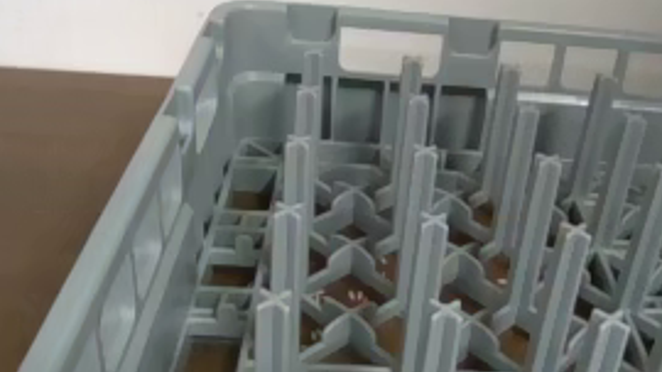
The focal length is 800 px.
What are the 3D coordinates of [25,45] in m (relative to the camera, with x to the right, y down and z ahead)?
(-0.228, -0.106, 0.619)

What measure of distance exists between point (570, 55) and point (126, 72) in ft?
1.097

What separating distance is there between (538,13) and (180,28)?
10.68 inches

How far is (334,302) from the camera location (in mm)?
364

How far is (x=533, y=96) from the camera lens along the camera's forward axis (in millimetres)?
479

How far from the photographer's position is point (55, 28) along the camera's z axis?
2.004ft

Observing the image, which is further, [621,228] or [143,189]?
[621,228]

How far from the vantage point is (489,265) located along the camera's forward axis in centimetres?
42.4

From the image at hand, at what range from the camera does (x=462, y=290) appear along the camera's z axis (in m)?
0.397

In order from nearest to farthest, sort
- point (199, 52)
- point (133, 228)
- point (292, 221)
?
point (133, 228) < point (292, 221) < point (199, 52)

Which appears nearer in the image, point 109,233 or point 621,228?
point 109,233

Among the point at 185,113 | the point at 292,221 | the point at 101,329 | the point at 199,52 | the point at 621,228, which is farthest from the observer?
the point at 621,228

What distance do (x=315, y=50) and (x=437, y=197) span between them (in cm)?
11.4

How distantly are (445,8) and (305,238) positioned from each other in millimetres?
324

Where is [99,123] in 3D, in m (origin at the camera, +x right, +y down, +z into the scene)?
(-0.155, -0.042, 0.554)

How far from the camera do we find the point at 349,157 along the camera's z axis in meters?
0.488

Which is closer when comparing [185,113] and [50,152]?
[185,113]

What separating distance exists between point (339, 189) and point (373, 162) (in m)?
0.048

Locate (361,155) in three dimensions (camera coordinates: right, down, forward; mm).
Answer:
(20, -19, 489)

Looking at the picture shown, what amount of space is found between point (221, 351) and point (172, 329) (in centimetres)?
3.7

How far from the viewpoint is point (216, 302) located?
1.251ft

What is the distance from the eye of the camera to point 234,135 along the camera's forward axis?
0.479 meters

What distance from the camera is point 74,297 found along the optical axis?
0.762ft
